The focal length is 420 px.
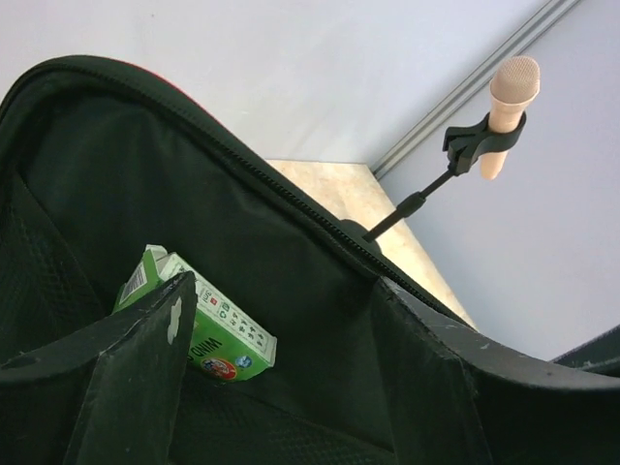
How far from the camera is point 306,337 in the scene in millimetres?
157

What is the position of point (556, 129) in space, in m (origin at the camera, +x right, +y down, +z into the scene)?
(0.436, -0.183, 0.772)

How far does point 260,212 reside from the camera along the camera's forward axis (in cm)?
14.2

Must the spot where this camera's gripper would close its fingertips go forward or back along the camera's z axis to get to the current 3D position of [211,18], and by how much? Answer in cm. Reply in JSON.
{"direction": "forward", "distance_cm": 27.9}

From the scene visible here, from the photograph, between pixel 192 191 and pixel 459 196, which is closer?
pixel 192 191

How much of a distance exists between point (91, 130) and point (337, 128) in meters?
0.653

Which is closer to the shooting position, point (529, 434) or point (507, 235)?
point (529, 434)

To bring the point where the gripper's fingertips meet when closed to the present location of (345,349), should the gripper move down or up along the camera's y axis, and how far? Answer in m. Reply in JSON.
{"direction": "down", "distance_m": 0.024}

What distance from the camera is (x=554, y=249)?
2.605ft

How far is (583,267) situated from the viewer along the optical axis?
0.769 meters

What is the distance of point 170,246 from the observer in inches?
5.72

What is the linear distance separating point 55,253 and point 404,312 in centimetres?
12.3

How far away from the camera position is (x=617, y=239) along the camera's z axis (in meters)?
0.735

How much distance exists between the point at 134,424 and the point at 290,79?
55.3 centimetres

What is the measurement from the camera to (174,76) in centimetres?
46.5

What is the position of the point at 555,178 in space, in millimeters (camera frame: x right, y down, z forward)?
(439, -97, 781)

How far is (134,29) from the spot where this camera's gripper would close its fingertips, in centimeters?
36.1

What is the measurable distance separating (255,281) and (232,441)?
65 millimetres

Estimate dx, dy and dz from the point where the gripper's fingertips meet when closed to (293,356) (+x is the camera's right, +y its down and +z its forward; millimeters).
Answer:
(4, 28, 12)

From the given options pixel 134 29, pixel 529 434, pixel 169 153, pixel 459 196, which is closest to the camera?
pixel 529 434

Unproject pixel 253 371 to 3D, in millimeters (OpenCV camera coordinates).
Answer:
(-21, 52, 156)

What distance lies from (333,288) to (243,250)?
34mm

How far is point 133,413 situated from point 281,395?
8.7 cm

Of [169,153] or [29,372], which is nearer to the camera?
[29,372]

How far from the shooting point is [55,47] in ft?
1.192

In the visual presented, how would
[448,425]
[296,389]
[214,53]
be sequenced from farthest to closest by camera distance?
1. [214,53]
2. [296,389]
3. [448,425]

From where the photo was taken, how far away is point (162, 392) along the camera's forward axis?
108 mm
